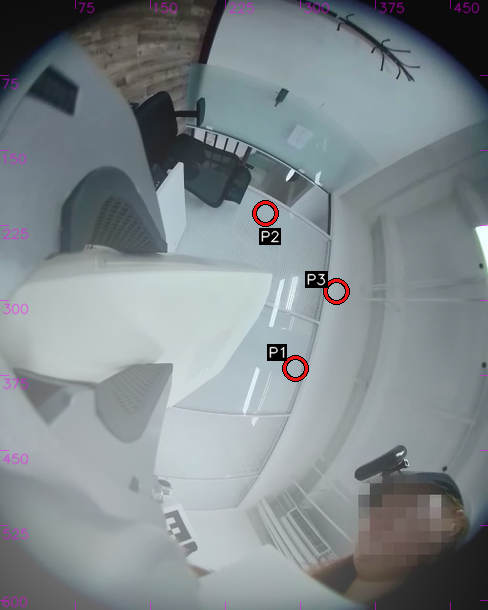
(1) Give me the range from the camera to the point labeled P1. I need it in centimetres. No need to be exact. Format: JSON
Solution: {"answer_cm": 128}
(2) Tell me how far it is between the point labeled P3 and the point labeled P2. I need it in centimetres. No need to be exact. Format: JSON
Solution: {"answer_cm": 114}
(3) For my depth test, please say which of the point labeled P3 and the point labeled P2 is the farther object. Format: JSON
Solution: {"answer": "point labeled P3"}
